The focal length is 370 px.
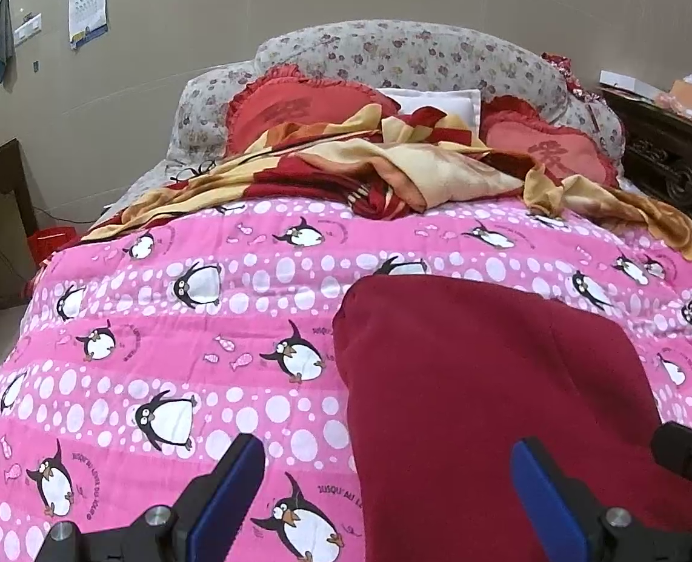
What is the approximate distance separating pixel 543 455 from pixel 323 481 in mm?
162

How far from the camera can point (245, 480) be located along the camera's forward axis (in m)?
0.089

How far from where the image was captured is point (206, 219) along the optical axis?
398 millimetres

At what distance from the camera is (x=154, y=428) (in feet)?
0.770

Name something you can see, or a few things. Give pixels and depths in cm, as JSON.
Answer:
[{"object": "dark red garment", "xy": [499, 441], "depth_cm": 16.0}, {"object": "pink penguin quilt", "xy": [159, 363], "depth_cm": 28.1}]

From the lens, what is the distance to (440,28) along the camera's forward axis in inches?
33.28

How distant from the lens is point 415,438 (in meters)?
0.167

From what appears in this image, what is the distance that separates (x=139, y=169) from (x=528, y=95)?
4.438 feet

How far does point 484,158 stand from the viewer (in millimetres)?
488

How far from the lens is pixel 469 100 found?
32.77 inches

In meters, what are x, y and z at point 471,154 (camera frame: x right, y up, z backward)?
(0.175, 0.189, -0.494)

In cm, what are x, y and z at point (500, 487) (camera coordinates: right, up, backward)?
(7.0, -9.3, -13.9)

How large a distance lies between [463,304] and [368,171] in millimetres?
242

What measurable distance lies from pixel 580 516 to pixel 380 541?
3.97 inches

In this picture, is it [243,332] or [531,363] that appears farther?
[243,332]

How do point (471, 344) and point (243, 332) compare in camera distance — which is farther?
point (243, 332)

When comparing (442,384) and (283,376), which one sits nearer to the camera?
(442,384)

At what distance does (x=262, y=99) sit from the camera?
79.6 cm
